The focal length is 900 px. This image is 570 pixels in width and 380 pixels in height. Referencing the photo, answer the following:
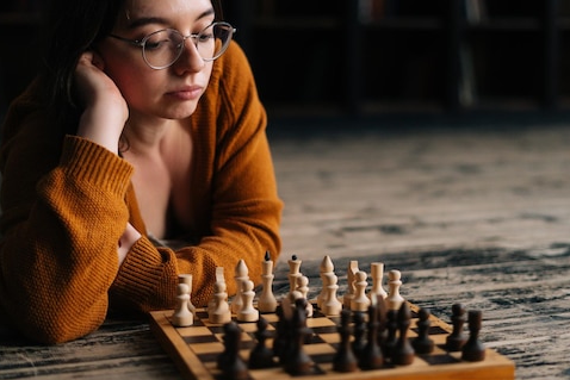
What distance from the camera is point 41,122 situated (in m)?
1.60

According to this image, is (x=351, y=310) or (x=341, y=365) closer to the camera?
(x=341, y=365)

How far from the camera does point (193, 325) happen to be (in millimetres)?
1379

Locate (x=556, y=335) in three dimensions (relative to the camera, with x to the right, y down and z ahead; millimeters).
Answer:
(436, 234, 1447)

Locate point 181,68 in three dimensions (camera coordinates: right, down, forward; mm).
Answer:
(-170, -201, 1485)

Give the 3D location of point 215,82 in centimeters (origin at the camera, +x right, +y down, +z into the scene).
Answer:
(-13, -21, 174)

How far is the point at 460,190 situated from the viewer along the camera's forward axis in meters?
3.02

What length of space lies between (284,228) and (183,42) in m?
0.98

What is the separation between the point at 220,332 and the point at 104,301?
0.69 feet

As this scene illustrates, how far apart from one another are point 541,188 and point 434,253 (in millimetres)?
1118

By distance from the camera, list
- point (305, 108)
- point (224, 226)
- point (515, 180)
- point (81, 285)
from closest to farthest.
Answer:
point (81, 285)
point (224, 226)
point (515, 180)
point (305, 108)

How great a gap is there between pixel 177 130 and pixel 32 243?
48 centimetres

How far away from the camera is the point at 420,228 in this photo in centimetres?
239

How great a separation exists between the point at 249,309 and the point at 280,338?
210 millimetres

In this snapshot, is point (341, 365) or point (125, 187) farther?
point (125, 187)

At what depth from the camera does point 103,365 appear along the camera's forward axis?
4.29 ft

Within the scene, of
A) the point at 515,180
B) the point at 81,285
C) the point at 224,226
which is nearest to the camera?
the point at 81,285

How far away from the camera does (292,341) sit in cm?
116

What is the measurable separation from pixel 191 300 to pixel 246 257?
167 millimetres

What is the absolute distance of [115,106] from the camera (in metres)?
1.47

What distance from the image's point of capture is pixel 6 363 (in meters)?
1.32

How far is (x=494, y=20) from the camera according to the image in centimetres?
500

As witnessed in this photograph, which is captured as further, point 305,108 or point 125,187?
point 305,108
